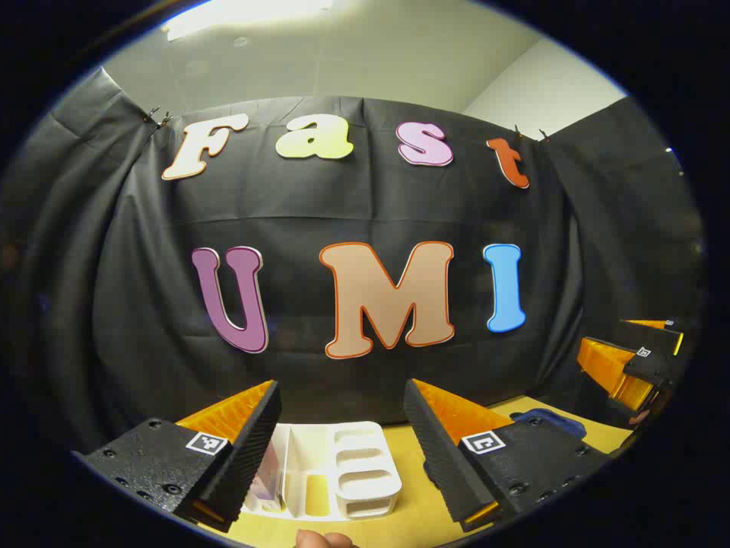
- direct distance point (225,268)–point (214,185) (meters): 0.298
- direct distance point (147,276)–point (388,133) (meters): 0.911
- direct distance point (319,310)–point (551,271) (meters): 0.839
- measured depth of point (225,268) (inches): 23.0
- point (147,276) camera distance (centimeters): 51.8
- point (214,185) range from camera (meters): 0.587
